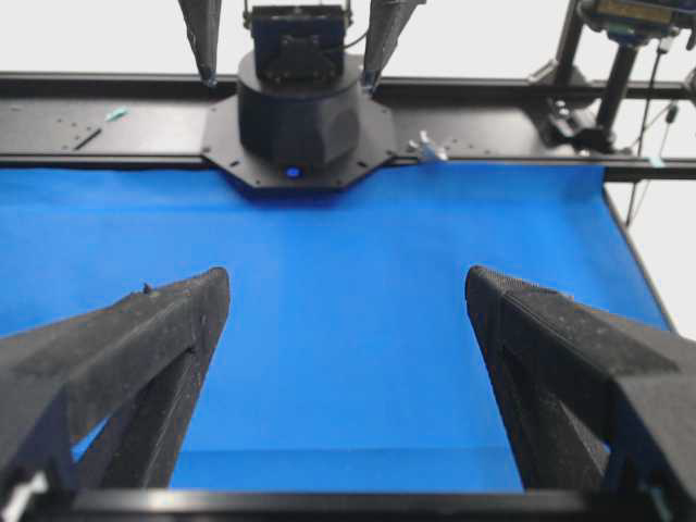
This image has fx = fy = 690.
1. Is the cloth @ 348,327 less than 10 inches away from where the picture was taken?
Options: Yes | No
No
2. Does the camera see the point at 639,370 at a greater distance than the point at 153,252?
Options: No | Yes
No
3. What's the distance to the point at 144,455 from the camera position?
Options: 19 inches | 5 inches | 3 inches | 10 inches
5 inches
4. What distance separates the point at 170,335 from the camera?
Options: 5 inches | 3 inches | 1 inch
5 inches
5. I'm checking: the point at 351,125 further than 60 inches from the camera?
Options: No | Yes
No
